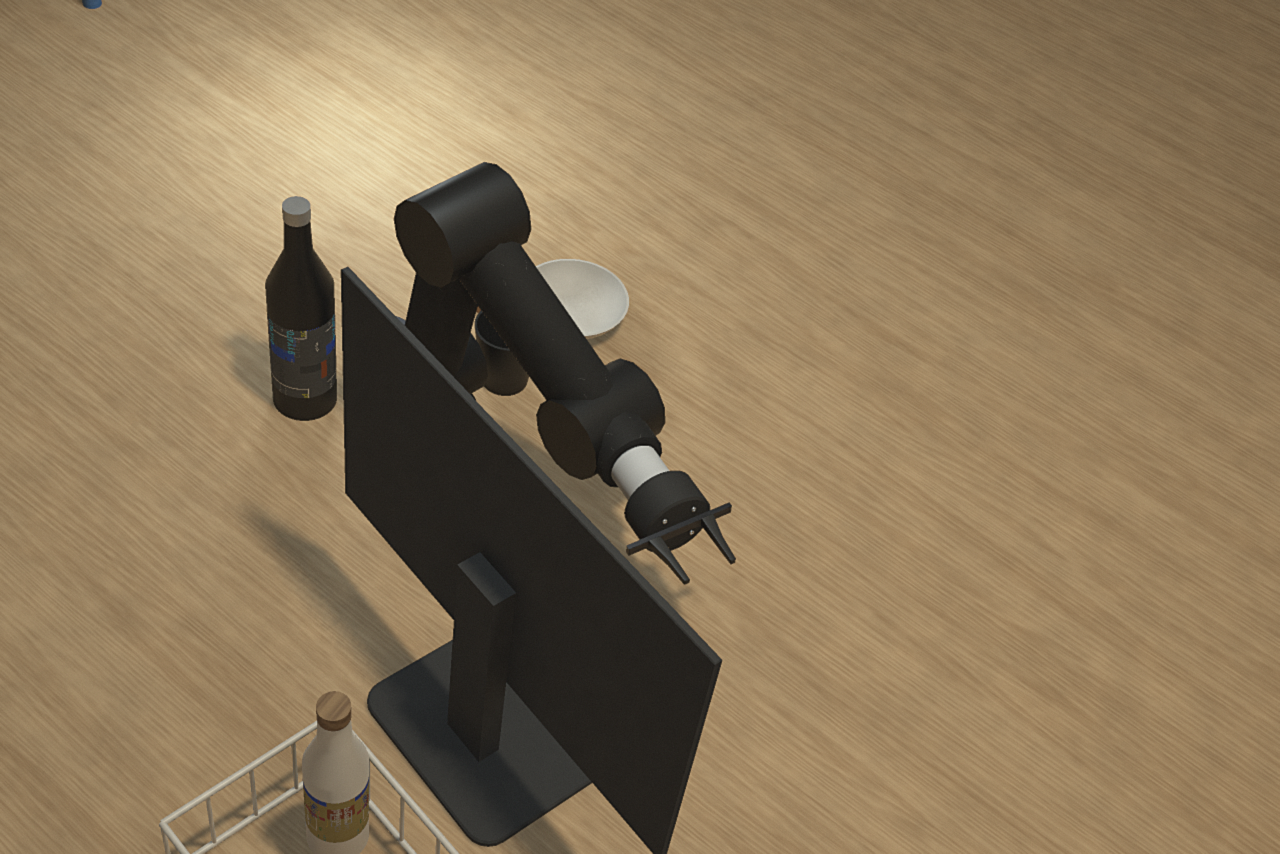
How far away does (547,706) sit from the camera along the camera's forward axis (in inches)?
58.47

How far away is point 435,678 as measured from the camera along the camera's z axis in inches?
65.91

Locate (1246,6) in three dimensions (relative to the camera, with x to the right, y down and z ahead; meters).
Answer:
(1.061, -0.736, 2.804)

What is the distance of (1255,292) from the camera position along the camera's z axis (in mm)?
2280

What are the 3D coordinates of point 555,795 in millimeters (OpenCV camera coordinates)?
(-84, 368, 1600)

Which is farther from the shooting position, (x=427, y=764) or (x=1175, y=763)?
(x=1175, y=763)

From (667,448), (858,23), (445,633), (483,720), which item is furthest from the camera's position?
(858,23)

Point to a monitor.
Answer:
[512,609]

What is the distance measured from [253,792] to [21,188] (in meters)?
0.995

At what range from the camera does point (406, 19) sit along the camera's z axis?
247.0cm

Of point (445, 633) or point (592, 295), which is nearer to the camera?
point (445, 633)

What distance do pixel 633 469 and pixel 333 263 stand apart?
63.7 cm

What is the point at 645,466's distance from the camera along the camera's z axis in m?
1.656

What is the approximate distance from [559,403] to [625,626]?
0.438 metres

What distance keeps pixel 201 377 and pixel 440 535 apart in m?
0.558

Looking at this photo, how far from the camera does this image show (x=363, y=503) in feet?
5.378

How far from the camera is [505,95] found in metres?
2.372

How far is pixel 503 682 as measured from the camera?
1.532 metres
